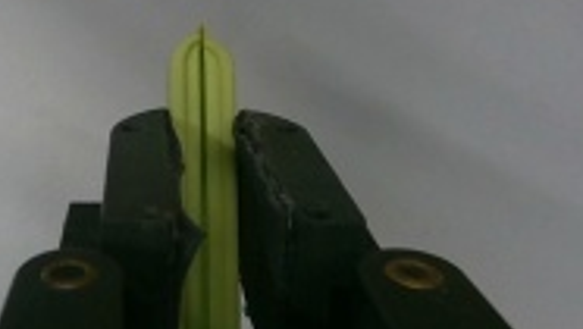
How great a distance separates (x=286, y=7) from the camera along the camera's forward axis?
168mm

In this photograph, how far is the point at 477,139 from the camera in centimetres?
17.7

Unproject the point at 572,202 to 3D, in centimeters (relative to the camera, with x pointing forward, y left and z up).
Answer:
(18.1, -6.5, -0.9)

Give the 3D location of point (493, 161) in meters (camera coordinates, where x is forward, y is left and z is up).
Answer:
(0.177, -0.047, 0.001)

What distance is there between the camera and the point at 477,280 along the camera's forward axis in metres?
0.18

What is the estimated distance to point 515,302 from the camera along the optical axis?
0.18 m

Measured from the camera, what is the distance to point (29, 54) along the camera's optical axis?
156 mm

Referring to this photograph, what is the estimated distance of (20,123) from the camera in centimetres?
15.5

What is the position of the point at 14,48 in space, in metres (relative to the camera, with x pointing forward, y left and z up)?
(0.155, 0.067, 0.028)

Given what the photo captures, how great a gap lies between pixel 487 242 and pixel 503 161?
0.78 inches

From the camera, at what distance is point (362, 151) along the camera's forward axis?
0.562 ft

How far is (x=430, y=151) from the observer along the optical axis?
17.4cm

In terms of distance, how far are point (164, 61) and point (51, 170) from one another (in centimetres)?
3.8

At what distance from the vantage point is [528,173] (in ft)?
0.59

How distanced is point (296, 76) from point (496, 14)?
5.1 cm
